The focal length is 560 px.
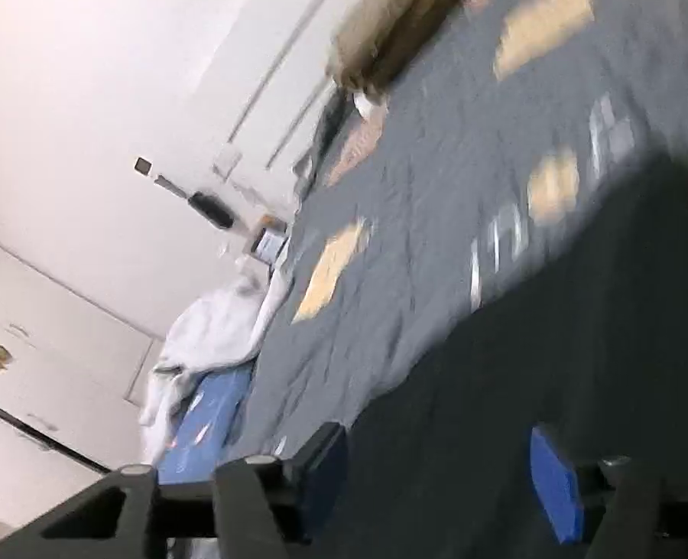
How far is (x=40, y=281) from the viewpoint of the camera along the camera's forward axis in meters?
2.34

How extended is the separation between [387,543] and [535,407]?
5.35 inches

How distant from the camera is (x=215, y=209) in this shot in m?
2.11

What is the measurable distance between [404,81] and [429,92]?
280 mm

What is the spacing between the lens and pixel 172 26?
1.72 metres

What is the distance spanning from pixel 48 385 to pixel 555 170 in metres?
2.16

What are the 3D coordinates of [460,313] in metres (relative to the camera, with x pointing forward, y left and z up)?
(0.473, -0.098, -0.029)

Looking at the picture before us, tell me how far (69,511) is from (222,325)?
3.979 feet

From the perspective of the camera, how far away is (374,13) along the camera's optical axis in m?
1.28

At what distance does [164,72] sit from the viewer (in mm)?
1821

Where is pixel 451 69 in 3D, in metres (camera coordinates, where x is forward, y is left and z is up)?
(0.973, -0.185, 0.384)

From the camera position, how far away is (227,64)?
173.6 centimetres

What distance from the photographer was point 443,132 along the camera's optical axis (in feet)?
2.63

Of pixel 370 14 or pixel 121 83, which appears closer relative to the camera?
pixel 370 14

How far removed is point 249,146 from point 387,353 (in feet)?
4.87

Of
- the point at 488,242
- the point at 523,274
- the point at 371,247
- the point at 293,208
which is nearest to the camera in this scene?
the point at 523,274

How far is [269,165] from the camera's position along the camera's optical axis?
6.286ft

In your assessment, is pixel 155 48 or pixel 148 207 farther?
pixel 148 207

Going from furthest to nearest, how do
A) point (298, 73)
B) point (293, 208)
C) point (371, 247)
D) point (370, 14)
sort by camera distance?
point (293, 208)
point (298, 73)
point (370, 14)
point (371, 247)

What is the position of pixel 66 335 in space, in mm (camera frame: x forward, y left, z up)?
(2256, 1213, -226)

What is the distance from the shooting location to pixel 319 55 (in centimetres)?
165.8

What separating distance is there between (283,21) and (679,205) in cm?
157.4

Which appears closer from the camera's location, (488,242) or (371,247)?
(488,242)
